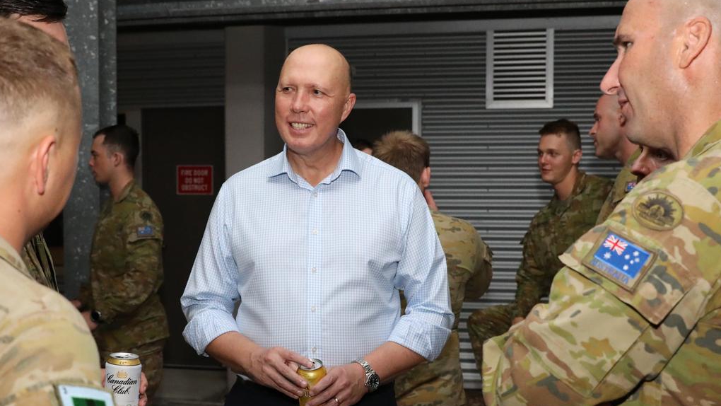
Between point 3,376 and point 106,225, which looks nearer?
point 3,376

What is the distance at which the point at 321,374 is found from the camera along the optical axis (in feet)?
6.58

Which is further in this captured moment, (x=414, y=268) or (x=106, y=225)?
(x=106, y=225)

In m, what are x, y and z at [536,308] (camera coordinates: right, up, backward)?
(0.32, -0.19, -1.35)

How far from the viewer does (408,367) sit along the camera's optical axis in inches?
89.7

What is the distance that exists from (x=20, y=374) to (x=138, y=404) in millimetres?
801

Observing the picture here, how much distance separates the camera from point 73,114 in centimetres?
109

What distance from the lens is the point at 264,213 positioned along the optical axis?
2384 millimetres

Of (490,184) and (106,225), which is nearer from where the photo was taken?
(106,225)

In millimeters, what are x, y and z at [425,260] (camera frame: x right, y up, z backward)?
(210, -188, -2391)

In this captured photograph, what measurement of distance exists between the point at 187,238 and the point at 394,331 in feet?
16.0

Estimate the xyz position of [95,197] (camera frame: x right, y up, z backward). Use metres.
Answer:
(-1.27, 0.03, -3.45)

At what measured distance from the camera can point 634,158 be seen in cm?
327

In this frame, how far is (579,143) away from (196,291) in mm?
3155

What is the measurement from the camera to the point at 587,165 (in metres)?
6.10

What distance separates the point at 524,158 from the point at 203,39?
299cm

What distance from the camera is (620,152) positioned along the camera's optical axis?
148 inches

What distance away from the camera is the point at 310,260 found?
90.7 inches

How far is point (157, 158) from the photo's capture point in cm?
690

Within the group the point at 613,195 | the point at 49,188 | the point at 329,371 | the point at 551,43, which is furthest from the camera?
the point at 551,43

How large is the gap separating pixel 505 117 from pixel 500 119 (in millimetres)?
38

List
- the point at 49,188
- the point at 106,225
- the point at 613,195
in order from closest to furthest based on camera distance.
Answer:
the point at 49,188
the point at 613,195
the point at 106,225

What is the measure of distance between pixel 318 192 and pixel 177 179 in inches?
188
